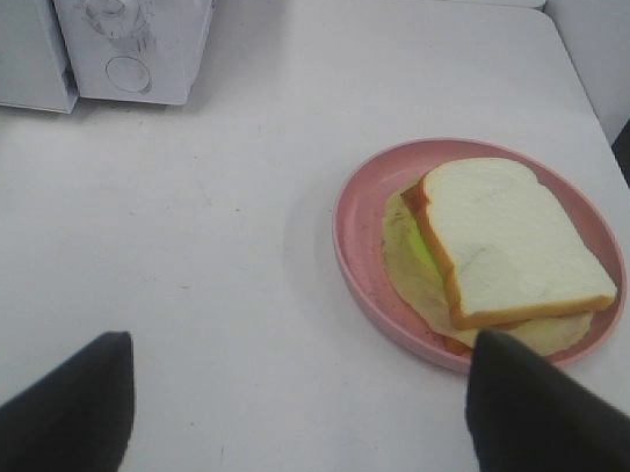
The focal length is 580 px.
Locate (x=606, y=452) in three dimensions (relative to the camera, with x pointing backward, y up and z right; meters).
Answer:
(-0.076, -0.028, 0.037)

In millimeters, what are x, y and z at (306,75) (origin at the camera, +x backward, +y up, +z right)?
(-576, 160, -8)

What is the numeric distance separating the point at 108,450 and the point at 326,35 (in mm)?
580

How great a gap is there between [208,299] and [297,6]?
1.301 feet

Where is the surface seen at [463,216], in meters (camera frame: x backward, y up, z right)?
(-0.407, 0.014, 0.104)

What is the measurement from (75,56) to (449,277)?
343mm

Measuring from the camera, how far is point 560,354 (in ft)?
1.254

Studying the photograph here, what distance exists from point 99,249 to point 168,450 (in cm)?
16.0

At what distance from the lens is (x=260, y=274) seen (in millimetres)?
425

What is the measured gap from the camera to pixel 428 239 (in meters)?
0.405

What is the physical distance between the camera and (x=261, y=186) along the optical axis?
47.8 centimetres

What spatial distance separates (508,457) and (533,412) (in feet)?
0.046

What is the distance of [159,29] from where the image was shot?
1.467 feet

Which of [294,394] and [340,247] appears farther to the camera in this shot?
[340,247]

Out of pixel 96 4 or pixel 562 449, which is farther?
pixel 96 4

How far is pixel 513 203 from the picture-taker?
41.9 centimetres

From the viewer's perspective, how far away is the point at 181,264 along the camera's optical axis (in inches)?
16.69

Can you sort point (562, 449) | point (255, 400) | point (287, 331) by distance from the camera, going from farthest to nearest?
point (287, 331)
point (255, 400)
point (562, 449)

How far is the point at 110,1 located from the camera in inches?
16.23

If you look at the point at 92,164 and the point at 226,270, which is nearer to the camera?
the point at 226,270

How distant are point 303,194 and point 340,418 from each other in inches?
7.39

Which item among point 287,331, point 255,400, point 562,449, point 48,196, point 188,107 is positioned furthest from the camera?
point 188,107

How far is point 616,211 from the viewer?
1.628 feet
